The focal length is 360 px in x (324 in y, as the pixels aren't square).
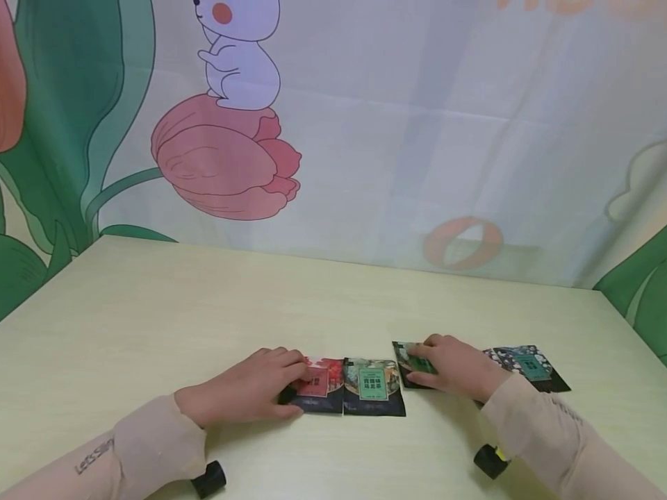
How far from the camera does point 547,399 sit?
347 millimetres

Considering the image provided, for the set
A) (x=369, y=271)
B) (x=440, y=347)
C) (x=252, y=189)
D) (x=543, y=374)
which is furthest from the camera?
(x=369, y=271)

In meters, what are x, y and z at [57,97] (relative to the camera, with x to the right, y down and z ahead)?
(-0.397, -0.244, 0.539)

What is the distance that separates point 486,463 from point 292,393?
0.23 metres

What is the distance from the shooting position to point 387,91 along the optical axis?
51.1 centimetres

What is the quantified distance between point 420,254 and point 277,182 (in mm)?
302

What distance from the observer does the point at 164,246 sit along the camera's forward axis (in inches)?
27.63

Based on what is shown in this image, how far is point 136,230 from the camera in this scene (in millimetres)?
707

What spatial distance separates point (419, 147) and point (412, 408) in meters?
0.42

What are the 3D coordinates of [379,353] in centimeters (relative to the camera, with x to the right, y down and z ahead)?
(6.8, 16.8, 52.4)

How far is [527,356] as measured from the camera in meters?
0.54

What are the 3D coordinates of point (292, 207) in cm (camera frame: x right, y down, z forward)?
(-7.2, -8.3, 64.0)

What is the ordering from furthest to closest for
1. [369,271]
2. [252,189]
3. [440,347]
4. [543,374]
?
1. [369,271]
2. [252,189]
3. [543,374]
4. [440,347]

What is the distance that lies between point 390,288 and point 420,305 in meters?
0.06

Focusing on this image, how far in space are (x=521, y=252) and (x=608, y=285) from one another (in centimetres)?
23.0

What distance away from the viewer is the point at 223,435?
0.41 meters

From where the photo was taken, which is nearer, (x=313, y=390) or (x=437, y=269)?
(x=313, y=390)

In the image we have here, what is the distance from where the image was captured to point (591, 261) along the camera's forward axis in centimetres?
67.8

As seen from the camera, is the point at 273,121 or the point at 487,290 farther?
the point at 487,290

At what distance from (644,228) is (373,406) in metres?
0.61

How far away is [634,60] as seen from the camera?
0.47m

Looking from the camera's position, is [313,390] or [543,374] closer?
[313,390]

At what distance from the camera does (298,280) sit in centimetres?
64.6
